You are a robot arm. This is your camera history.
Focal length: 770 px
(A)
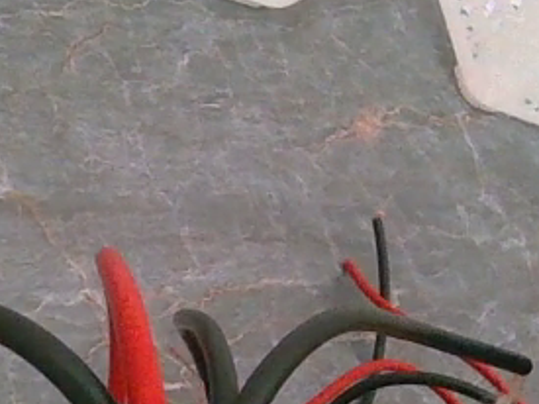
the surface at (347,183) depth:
28.9 centimetres.
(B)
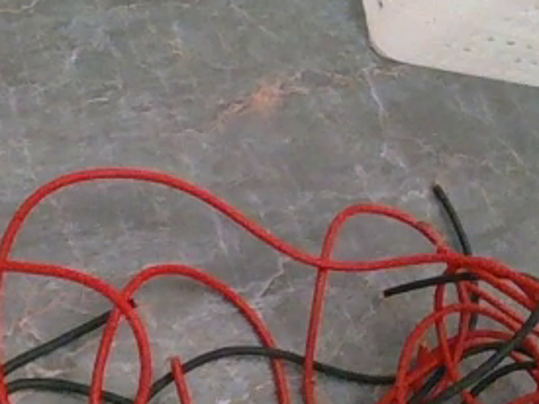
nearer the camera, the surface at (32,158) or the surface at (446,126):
The surface at (32,158).
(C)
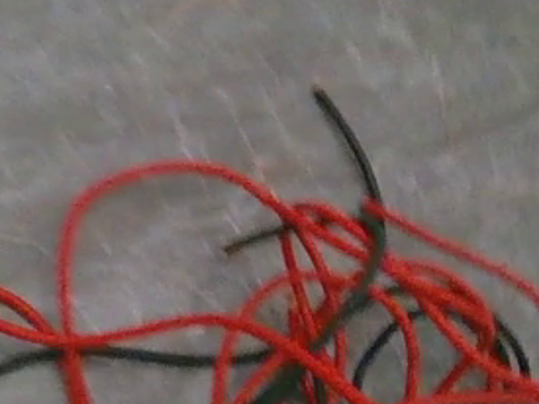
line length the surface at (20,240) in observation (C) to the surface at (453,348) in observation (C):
14.4 centimetres.
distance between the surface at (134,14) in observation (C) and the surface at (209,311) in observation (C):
10.3 centimetres.
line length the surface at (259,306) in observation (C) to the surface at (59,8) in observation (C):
11.6 centimetres.
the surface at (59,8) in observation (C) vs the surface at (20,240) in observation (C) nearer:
The surface at (20,240) in observation (C).
